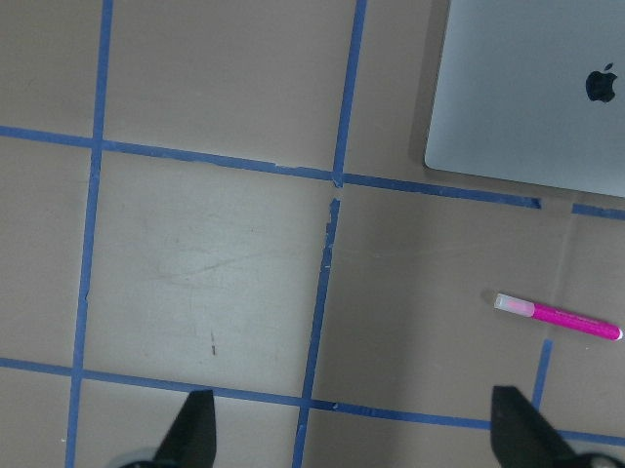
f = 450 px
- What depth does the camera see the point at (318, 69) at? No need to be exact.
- about 44 cm
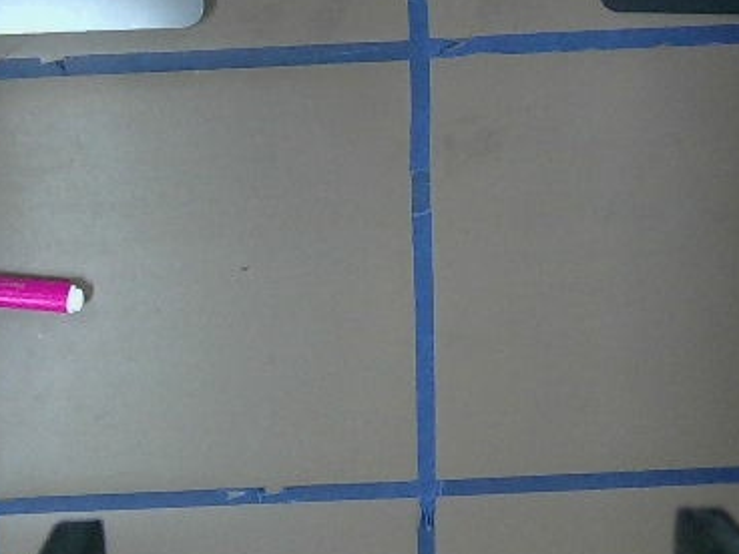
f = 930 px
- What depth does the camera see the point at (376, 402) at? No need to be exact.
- about 52 cm
